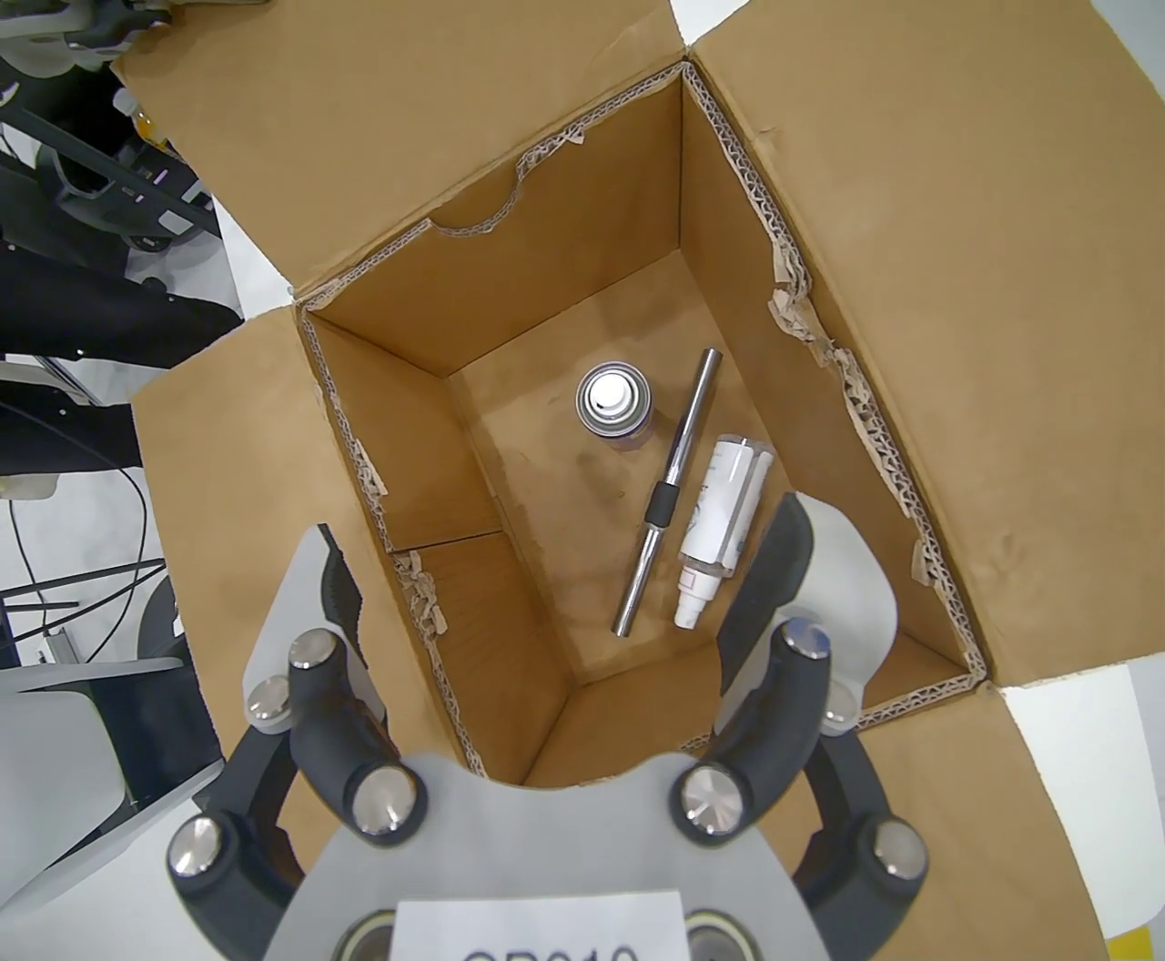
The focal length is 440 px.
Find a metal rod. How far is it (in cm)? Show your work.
Location: (665, 495)
Edges: (618, 635), (714, 348)
Apparent size = sqrt((714 - 618)^2 + (635 - 348)^2) = 303 px
Real size: about 22.7 cm
Depth = focal length * real size / apparent size = 440 * 22.7 / 303 = 33.0 cm
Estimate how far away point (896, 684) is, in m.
0.182
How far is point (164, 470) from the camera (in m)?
0.244
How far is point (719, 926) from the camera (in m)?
0.051
